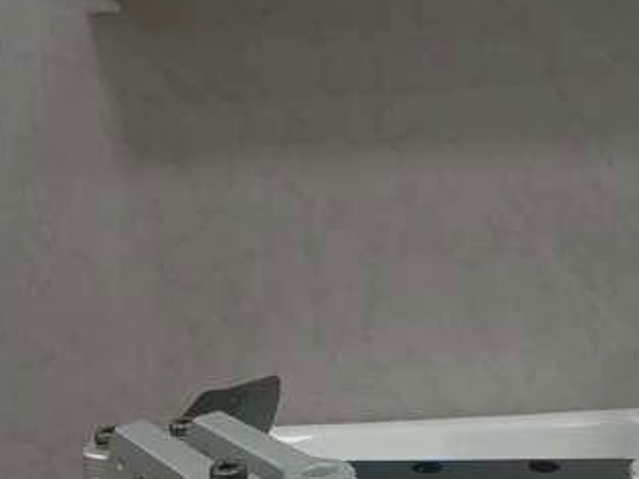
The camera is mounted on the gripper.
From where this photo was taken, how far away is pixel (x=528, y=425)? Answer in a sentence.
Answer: From the viewpoint of this photo, pixel (x=528, y=425) is 68.5 centimeters away.
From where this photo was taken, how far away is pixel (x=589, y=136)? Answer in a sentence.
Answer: From the viewpoint of this photo, pixel (x=589, y=136) is 65.3 centimeters away.
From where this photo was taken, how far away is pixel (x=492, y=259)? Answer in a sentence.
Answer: From the viewpoint of this photo, pixel (x=492, y=259) is 67.9 centimeters away.
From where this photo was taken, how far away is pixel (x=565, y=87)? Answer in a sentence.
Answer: From the viewpoint of this photo, pixel (x=565, y=87) is 64.8 centimeters away.
